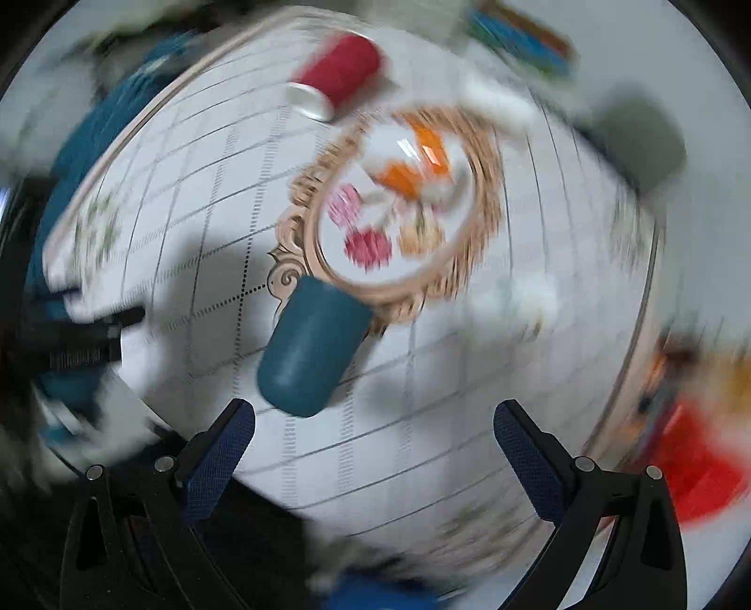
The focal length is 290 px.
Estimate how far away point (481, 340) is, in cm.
35.9
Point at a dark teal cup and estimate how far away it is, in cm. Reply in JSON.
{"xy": [322, 327], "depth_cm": 24.7}
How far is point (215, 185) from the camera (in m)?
0.332
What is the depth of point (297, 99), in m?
0.314
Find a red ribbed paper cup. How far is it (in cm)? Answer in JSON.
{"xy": [311, 85], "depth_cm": 27.7}
